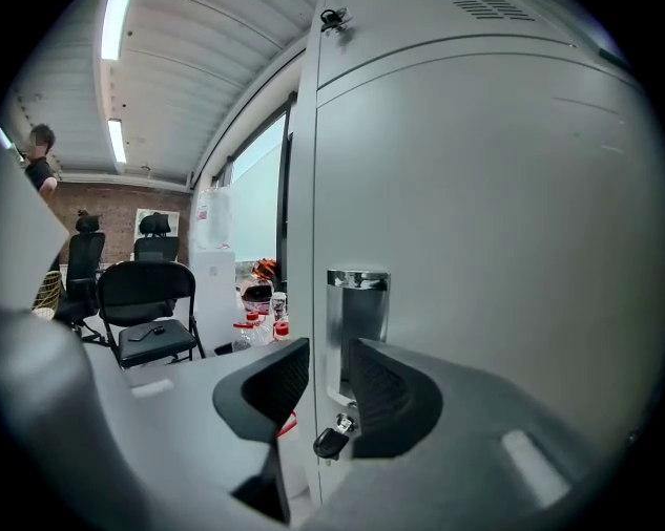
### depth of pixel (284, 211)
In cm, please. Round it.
roughly 117 cm

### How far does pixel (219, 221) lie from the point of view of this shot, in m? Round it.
roughly 0.93 m

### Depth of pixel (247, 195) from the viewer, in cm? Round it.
roughly 175 cm

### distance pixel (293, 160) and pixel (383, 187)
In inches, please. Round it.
roughly 3 in

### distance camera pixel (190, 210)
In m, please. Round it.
roughly 2.96 m

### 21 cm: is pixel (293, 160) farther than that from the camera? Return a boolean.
false

